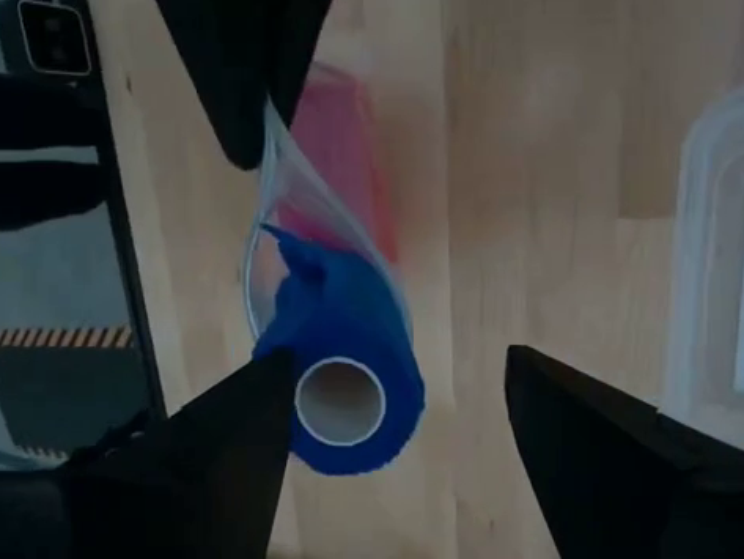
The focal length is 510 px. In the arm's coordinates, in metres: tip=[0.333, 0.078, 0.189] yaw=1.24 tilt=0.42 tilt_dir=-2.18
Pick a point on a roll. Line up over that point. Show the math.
Roll: at (340, 392)
Spot straight below the gripper: (404, 361)
Offset right in the picture ~ -0.016 m
Offset up in the picture ~ -0.011 m
Picture right, in the arm's axes = (cos(yaw), sin(yaw)) = (cos(1.24), sin(1.24)) = (0.325, 0.946)
Picture up, in the arm's axes = (-sin(yaw), cos(yaw)) = (-0.946, 0.325)
Move = offset right * picture right + offset up * picture up = -0.016 * (0.325, 0.946) + (-0.011) * (-0.946, 0.325) = (0.005, -0.019) m
Goal = tip + move = (0.333, 0.078) + (0.005, -0.019) = (0.338, 0.059) m
Distance to move = sqrt(0.005**2 + (-0.019)**2) = 0.01965 m
Lined up to begin with (within 0.02 m)? 0.01965 < 0.02, so yes
